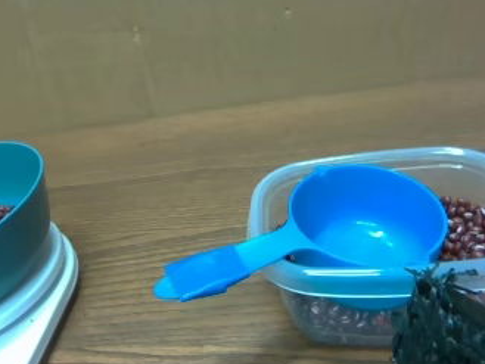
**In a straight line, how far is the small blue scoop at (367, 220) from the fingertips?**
Something like 258mm.

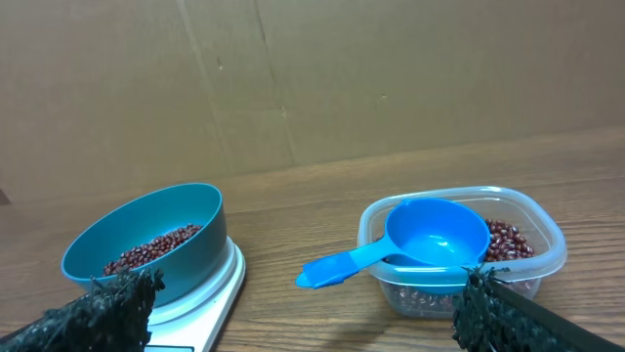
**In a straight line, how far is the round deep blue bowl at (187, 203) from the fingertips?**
Something like 363mm.

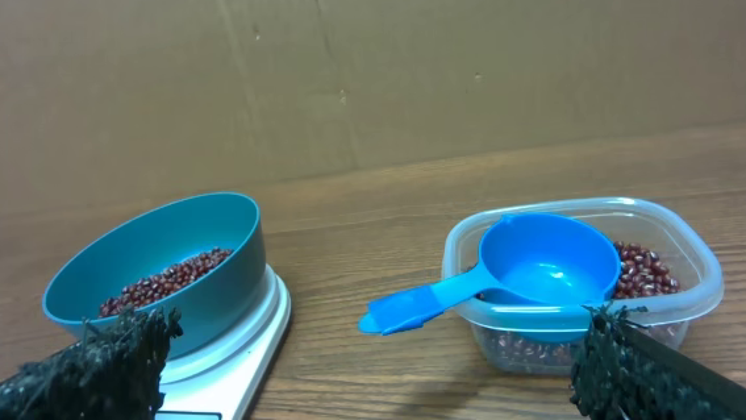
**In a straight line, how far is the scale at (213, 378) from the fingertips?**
Something like 272mm.

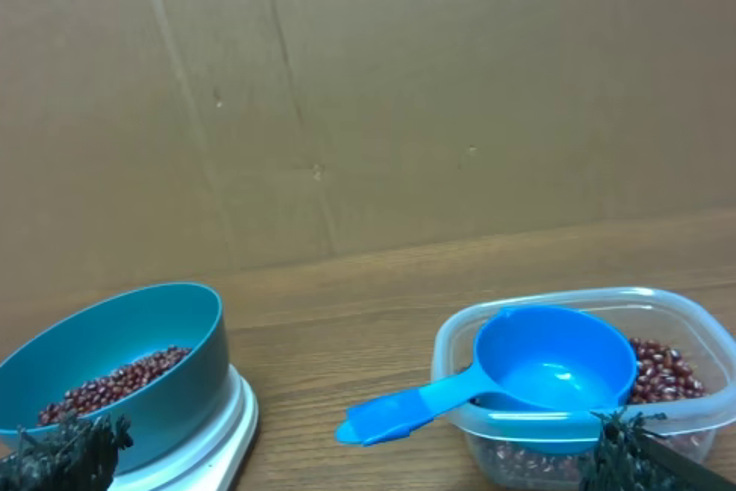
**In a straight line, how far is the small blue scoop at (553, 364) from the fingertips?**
Something like 258mm.

